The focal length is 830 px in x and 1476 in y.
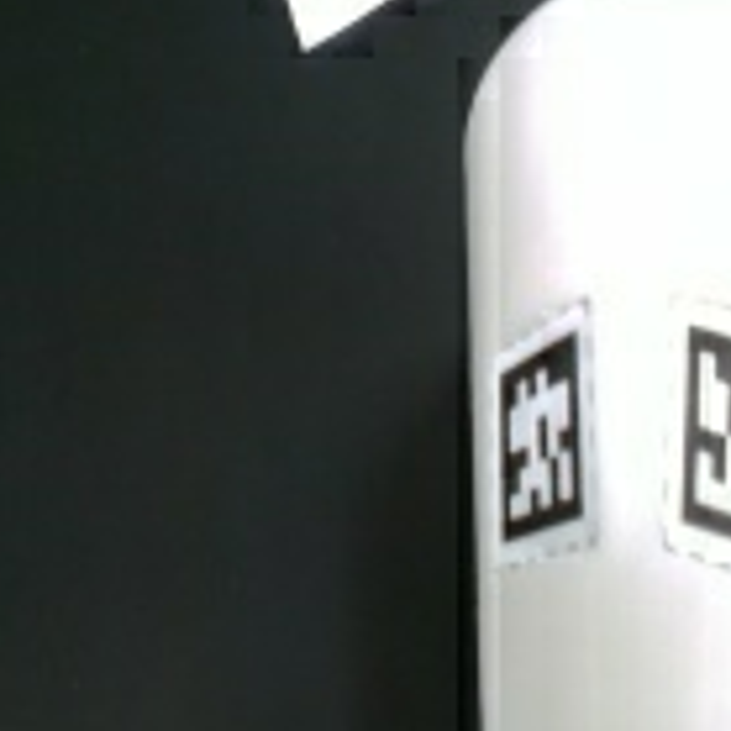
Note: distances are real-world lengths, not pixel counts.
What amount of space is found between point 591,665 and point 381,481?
0.293 feet

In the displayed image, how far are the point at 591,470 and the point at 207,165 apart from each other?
154 millimetres

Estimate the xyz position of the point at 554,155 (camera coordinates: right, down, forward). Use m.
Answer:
(0.037, -0.023, 0.163)

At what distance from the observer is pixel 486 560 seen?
0.553 feet

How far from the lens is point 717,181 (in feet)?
0.485

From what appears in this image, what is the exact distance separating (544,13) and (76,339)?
0.150 m

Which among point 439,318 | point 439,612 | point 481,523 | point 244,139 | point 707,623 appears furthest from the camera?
point 244,139

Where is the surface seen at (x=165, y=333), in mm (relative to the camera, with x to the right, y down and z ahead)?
(-60, -5, 245)

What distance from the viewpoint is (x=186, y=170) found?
0.263 meters

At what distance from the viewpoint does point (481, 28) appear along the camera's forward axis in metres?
0.272

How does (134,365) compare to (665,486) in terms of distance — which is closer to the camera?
(665,486)

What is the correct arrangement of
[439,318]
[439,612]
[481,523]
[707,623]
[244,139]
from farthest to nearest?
[244,139] > [439,318] > [439,612] > [481,523] > [707,623]

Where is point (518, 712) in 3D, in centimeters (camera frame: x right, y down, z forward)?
(2.8, 3.6, 15.6)

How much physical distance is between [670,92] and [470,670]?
9.5 centimetres

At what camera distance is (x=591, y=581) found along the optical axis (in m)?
0.146

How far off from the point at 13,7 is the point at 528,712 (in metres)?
0.234

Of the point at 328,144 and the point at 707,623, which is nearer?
the point at 707,623

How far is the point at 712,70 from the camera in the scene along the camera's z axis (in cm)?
15.0

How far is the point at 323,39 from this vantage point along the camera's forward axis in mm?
276

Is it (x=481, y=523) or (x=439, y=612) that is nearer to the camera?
(x=481, y=523)

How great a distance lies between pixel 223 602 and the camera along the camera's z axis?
0.717ft

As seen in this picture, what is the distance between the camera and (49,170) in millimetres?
268

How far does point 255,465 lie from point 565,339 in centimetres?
10.2
